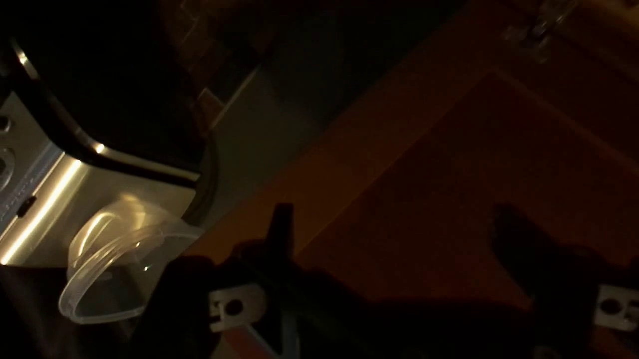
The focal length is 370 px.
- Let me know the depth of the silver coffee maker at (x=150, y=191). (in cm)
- It's about 50.1 centimeters away.
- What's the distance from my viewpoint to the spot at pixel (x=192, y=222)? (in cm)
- It's about 60.6 centimeters away.
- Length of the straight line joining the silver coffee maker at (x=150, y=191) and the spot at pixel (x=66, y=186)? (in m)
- 0.101 meters
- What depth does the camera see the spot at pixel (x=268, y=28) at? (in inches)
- 22.5 inches.
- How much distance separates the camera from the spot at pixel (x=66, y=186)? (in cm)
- Somewhere near 41.8 centimeters.
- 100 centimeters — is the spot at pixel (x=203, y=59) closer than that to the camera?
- yes
